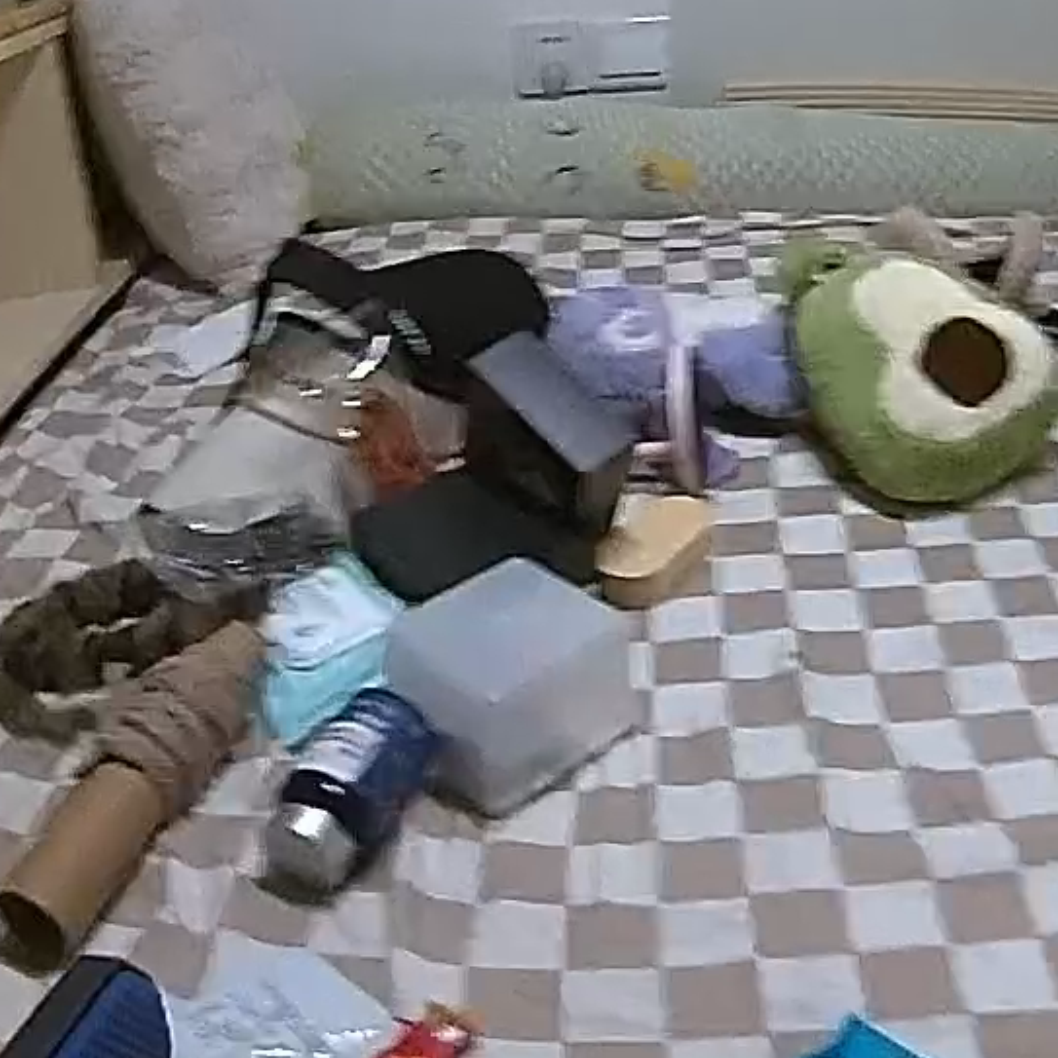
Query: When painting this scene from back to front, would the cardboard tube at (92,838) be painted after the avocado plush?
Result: yes
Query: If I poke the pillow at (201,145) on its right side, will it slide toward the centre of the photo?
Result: no
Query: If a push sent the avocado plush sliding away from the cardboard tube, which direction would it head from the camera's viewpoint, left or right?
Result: right
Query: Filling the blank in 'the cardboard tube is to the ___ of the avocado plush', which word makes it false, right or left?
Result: right
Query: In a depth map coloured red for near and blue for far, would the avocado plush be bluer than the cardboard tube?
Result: yes
